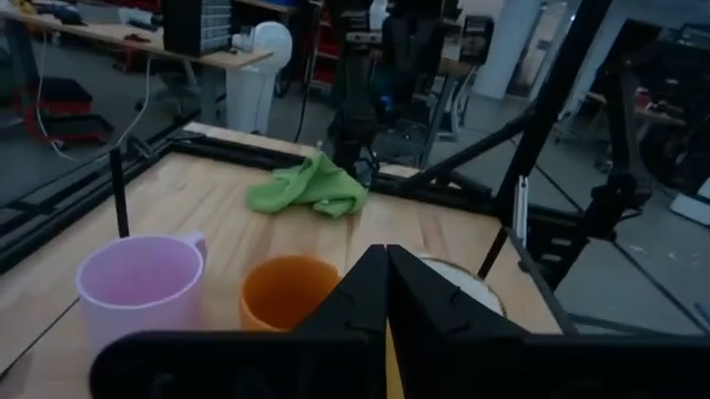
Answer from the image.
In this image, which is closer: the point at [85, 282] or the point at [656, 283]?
point at [85, 282]
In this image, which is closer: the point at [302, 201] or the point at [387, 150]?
point at [302, 201]
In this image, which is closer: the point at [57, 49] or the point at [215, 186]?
point at [215, 186]
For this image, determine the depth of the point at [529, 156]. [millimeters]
710
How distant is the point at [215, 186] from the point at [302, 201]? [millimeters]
167
